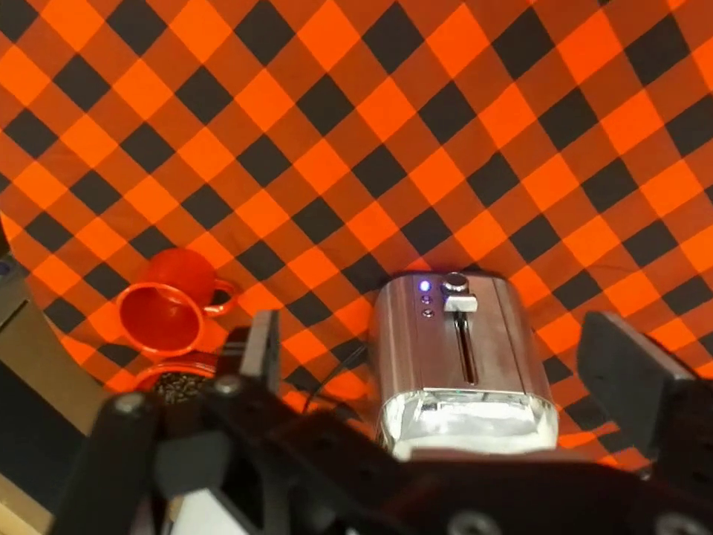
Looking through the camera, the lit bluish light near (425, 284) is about 53.9cm away.
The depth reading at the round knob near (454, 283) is 53.0cm.
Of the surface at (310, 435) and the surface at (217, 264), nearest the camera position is the surface at (310, 435).
